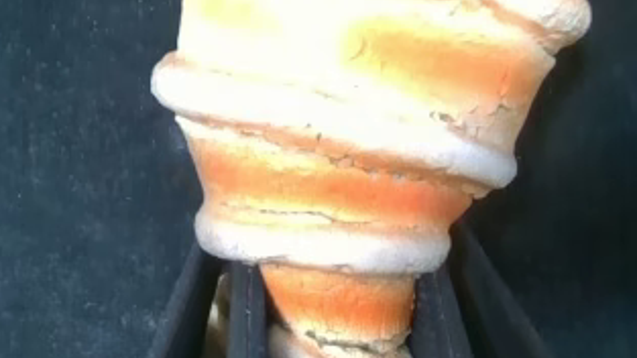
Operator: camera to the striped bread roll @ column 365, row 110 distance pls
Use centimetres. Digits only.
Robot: 8.7
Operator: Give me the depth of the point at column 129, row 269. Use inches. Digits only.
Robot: 4.8
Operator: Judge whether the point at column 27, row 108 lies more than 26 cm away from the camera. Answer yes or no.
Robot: No
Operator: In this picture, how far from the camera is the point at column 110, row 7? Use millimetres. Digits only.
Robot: 112
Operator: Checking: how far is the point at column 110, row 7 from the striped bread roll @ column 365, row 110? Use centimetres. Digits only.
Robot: 5.2
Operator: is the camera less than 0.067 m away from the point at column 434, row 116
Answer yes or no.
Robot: No
